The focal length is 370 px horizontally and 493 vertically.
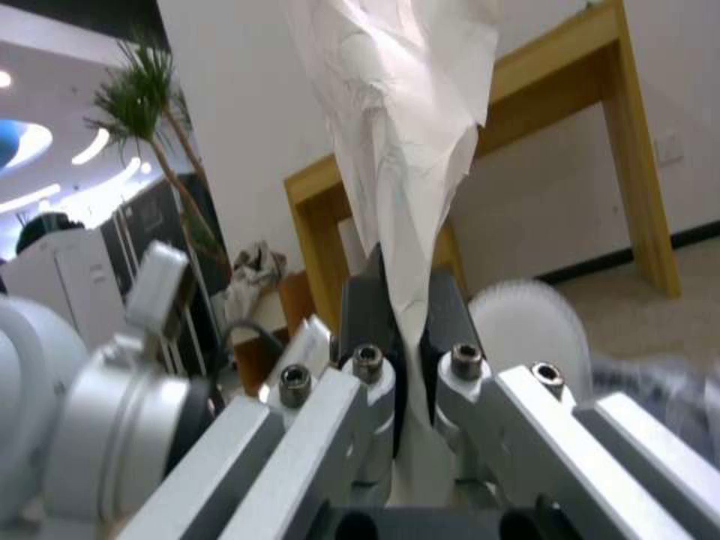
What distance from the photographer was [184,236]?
268.2 cm

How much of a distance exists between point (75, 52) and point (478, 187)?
402.5 centimetres

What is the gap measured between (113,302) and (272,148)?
1180mm

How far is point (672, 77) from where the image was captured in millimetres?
1536

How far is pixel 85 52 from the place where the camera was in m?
3.666

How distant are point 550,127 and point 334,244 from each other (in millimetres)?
1164

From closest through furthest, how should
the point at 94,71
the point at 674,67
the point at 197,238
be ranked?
the point at 674,67 < the point at 197,238 < the point at 94,71

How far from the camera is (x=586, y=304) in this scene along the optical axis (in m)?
1.488

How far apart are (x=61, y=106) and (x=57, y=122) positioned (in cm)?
19.8

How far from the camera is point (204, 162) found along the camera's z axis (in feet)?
8.370

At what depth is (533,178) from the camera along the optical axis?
1.807m

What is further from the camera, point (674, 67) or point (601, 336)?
point (674, 67)

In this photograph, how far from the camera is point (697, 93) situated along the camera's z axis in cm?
151.2

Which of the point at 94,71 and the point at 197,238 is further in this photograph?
the point at 94,71

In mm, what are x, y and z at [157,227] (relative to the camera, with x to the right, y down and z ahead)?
(-1554, -225, 2762)

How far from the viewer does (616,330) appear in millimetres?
1220

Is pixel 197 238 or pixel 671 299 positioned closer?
pixel 671 299

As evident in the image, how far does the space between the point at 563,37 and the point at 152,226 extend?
277.5 centimetres

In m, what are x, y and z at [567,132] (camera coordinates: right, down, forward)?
(0.971, -0.478, 1.727)

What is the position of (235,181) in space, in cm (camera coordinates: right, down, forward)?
(-85.2, -43.4, 247.2)

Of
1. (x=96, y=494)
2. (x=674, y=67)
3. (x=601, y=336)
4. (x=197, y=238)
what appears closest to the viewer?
(x=96, y=494)

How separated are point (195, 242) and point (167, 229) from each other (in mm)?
268

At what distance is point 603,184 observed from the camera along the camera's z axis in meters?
1.691
